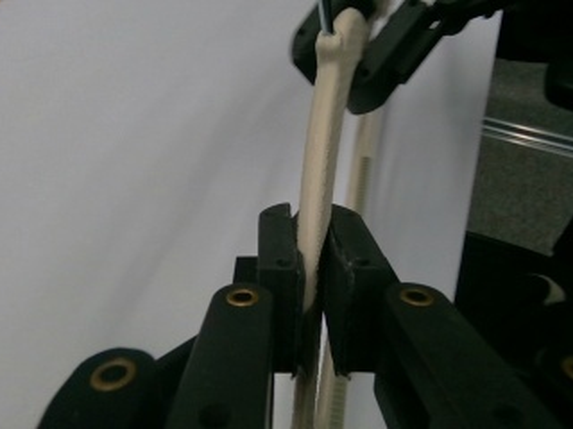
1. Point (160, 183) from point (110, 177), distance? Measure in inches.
1.5in
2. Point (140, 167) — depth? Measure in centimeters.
27.2cm
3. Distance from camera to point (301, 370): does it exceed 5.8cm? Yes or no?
yes
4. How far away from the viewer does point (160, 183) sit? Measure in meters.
0.264m
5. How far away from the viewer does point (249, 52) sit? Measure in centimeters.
35.0cm
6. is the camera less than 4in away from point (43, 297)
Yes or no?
no
